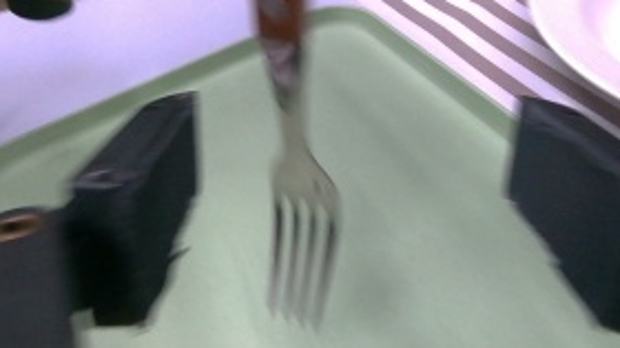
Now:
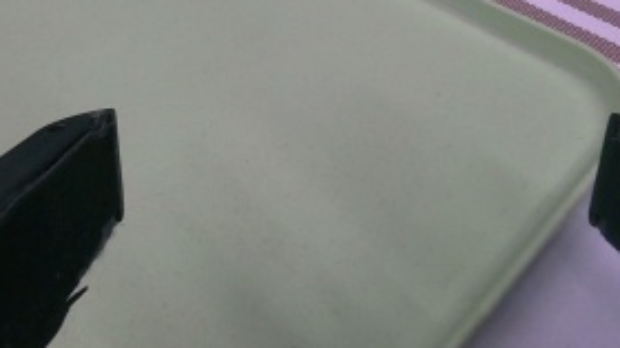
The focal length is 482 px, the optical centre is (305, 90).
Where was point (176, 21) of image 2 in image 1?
[415, 318]
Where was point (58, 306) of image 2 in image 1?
on the gripper
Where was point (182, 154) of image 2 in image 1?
out of view
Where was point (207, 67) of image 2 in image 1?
out of view
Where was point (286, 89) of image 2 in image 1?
out of view
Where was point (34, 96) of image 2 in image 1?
out of view
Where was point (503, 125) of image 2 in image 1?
out of view
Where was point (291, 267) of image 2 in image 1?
out of view
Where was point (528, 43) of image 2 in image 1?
out of view
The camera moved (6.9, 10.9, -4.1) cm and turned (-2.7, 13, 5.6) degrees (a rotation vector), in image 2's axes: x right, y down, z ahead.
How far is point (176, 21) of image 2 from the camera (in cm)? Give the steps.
Same point in image 1: (415, 318)
Lens distortion: small
With the camera's turn undone = (415, 318) rotated by (2.7, -13, -5.6) degrees = (322, 279)
Shift in y = 279 - 21 = 258 px
Pixels from centre = 279 - 90 = 189 px
Depth = (focal length × move down - pixels from centre × move ahead) / shift = (482 × 10.9 - 189 × (-4.1)) / 258 = (5253.8 - (-774.9)) / 258 = 6028.7 / 258 = 23.4 cm
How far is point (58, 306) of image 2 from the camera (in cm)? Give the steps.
Same point in image 1: it moves with the camera, so can't triangulate
Depth ≈ 6.8 cm
